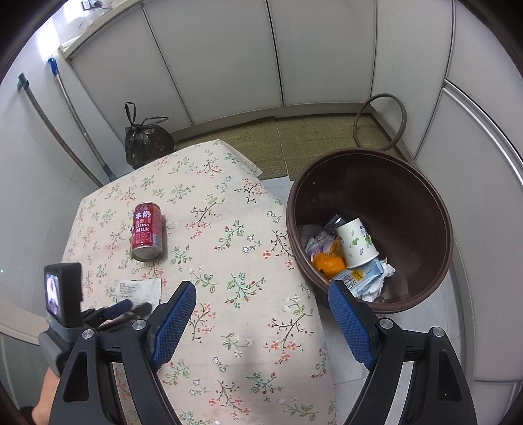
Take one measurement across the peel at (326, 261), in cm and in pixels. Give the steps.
True size: about 6.1 cm
Opposite edges: (318, 253), (339, 273)
Size in pixels = sqrt((339 - 318)^2 + (273 - 253)^2) = 29 px
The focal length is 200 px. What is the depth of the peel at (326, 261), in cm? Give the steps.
Depth = focal length * true size / size in pixels = 200 * 6.1 / 29 = 42.1 cm
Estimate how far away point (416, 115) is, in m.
0.422
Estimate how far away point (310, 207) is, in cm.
34.6
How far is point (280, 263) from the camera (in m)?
0.258
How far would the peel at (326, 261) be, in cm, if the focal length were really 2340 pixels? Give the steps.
Depth = focal length * true size / size in pixels = 2340 * 6.1 / 29 = 492.2 cm
